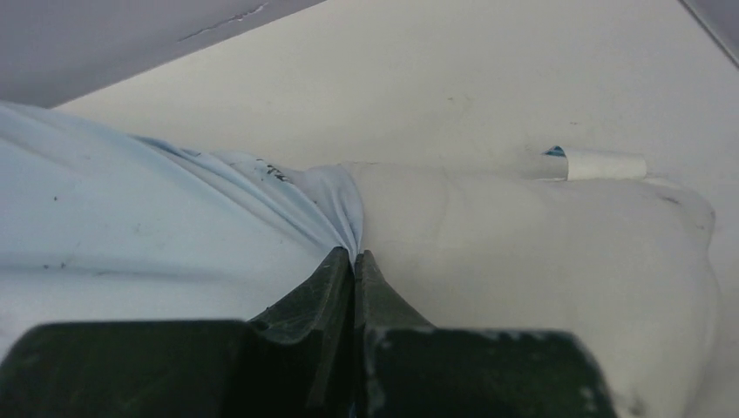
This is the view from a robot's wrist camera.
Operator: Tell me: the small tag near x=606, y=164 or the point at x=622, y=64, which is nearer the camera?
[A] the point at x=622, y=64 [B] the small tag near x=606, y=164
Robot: [B] the small tag near x=606, y=164
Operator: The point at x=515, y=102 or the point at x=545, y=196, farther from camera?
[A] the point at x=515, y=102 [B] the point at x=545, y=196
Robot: [A] the point at x=515, y=102
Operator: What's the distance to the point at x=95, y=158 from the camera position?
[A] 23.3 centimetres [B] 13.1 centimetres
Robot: [A] 23.3 centimetres
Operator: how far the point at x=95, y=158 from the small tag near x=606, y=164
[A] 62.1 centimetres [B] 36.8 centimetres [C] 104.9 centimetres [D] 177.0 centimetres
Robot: [B] 36.8 centimetres
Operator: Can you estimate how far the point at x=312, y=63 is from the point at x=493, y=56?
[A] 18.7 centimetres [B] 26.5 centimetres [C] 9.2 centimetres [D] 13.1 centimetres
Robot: [A] 18.7 centimetres
